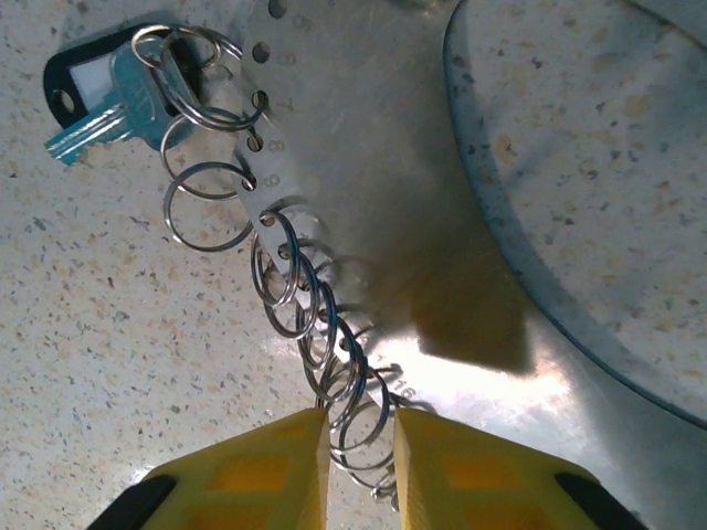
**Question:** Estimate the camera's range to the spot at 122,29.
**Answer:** ~0.105m

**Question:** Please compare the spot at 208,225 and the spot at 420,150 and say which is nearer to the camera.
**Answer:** the spot at 420,150

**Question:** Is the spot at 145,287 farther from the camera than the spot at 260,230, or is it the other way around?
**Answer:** the spot at 145,287

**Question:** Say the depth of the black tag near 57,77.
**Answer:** ~0.114m

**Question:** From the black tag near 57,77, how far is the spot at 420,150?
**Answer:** ~0.098m

